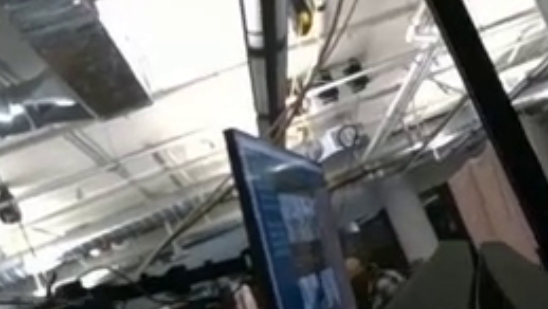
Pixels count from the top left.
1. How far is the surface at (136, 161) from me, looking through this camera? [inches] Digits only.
203.0
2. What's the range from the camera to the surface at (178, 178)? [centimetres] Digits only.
528.5
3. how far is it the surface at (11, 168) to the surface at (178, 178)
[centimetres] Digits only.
109.9
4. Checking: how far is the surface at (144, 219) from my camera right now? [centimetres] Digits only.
516.7
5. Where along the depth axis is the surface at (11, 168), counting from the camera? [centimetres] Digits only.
474.3
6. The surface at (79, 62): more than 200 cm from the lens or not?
yep
